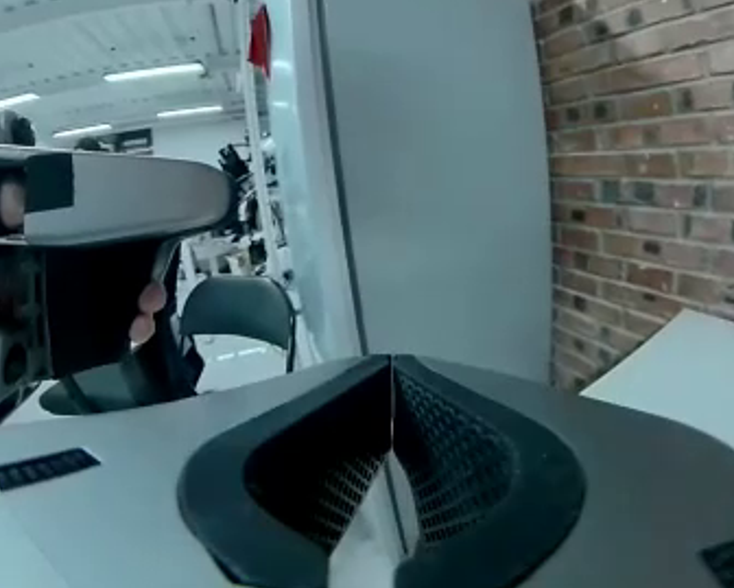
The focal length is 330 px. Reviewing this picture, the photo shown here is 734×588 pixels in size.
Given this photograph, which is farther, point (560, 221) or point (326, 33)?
point (560, 221)

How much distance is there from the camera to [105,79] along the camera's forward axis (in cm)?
268.3

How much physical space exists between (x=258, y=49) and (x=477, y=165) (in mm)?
518

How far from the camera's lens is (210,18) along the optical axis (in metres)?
2.425

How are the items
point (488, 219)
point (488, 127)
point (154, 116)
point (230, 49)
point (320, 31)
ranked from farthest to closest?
1. point (154, 116)
2. point (230, 49)
3. point (488, 219)
4. point (488, 127)
5. point (320, 31)

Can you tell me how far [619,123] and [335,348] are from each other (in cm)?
70.2

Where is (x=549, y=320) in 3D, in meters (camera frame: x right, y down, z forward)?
(0.448, 0.084, 0.767)

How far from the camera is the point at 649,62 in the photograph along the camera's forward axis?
0.363 meters

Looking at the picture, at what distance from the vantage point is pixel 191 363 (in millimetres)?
1232

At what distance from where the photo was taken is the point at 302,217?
0.576m

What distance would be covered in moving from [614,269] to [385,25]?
694 mm

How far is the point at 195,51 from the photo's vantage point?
2.914 metres

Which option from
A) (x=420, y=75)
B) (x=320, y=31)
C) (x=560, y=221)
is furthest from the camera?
(x=560, y=221)

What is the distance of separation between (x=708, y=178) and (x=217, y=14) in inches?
152.37

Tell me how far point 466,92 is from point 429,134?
0.387ft

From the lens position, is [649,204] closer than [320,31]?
No

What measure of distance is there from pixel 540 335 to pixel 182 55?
4.351m

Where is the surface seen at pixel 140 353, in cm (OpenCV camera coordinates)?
(-72.5, 22.3, 100.8)

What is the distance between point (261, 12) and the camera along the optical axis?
50.3 centimetres

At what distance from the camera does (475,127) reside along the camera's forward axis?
20.98 inches

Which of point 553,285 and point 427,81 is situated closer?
point 427,81

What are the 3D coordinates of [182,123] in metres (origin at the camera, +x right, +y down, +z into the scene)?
(-2.339, -1.936, 3.429)

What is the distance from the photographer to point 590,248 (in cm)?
66.3
